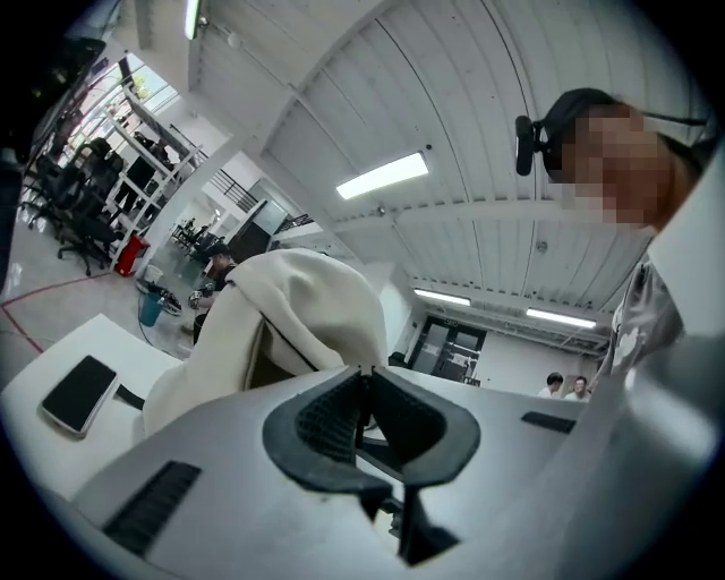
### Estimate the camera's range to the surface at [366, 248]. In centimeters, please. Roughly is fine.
384 cm

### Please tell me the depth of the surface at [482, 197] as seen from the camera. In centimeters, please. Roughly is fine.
150 cm

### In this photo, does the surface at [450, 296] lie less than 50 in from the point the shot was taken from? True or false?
false

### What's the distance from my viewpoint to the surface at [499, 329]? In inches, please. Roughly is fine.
136 in

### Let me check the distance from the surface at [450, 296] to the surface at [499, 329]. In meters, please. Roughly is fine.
1.99 m

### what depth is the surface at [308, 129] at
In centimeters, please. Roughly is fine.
168 cm

